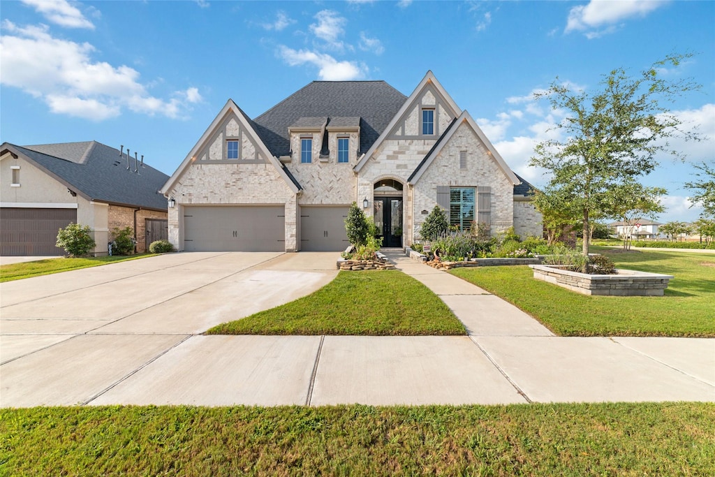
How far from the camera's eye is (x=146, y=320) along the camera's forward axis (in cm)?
493

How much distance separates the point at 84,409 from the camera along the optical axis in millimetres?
2547

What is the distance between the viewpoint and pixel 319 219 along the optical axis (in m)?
17.4

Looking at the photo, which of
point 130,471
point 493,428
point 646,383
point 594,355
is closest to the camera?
point 130,471

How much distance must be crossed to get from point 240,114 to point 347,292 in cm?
1419

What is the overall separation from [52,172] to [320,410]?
1959 centimetres

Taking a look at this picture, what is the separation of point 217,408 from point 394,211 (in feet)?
51.1

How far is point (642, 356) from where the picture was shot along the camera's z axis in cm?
367

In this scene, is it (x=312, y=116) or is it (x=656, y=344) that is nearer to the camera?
(x=656, y=344)

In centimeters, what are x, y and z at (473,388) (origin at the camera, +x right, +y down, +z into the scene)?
(118, 152, 295)

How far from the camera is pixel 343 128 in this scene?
17.0 meters

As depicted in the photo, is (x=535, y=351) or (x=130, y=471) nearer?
(x=130, y=471)

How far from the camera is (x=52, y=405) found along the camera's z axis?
2629mm

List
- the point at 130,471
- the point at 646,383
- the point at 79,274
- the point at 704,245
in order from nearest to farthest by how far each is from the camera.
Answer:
the point at 130,471
the point at 646,383
the point at 79,274
the point at 704,245

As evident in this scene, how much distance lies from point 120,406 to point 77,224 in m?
17.1

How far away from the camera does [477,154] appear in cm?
1475

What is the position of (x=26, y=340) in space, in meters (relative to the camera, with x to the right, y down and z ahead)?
(-4.62, 1.43, 4.07)

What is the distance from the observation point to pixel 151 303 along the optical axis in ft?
19.6

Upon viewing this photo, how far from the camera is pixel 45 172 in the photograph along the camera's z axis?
14.5 metres

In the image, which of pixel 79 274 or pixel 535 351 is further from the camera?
pixel 79 274

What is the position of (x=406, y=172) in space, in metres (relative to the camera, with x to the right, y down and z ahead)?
(2.69, -3.62, 15.87)

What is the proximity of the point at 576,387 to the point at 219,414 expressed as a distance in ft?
11.2

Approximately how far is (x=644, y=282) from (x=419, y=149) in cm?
1143
